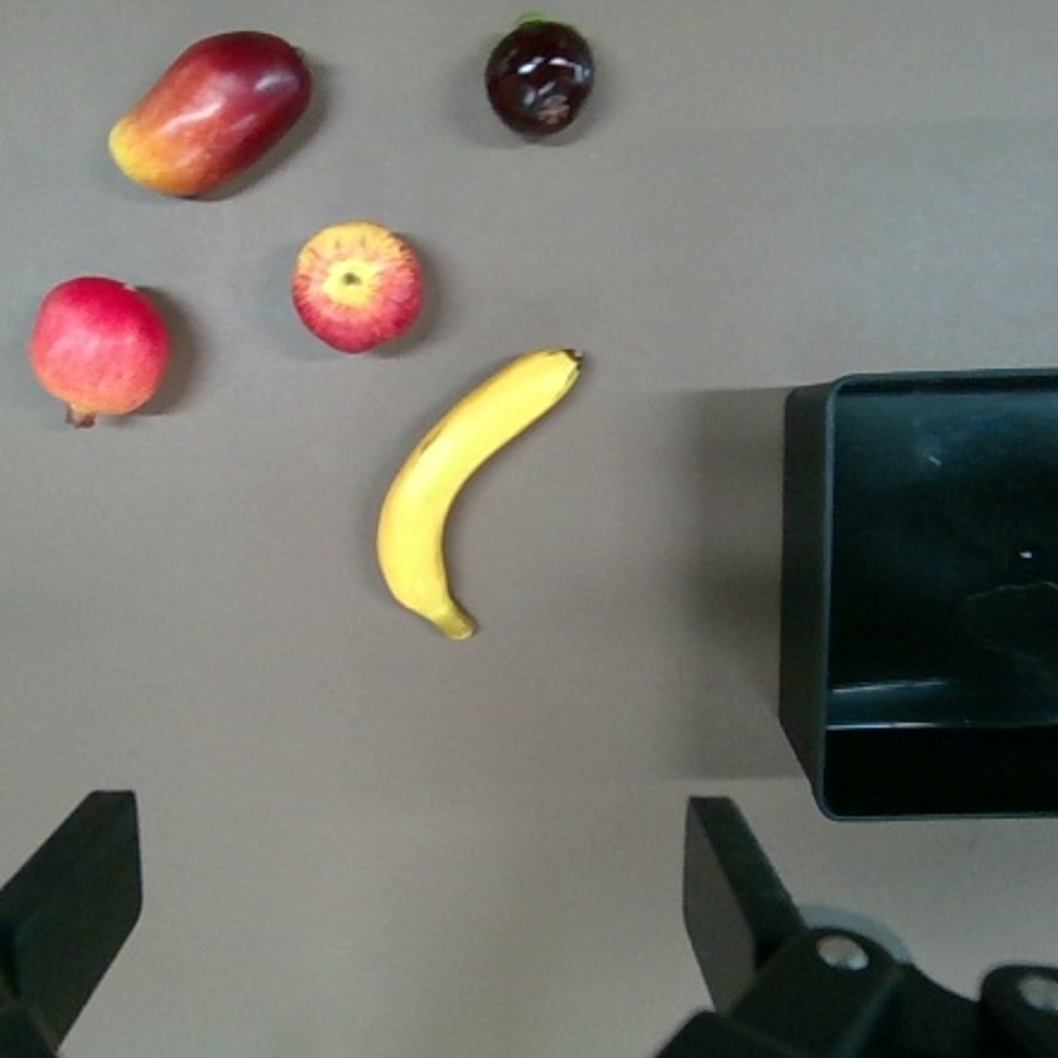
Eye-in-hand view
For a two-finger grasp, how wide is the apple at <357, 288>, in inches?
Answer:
2.8
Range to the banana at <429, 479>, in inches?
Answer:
21.6
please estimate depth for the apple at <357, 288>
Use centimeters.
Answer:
50.8
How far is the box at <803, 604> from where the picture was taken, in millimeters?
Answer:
526
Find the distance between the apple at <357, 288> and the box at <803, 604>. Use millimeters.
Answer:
306
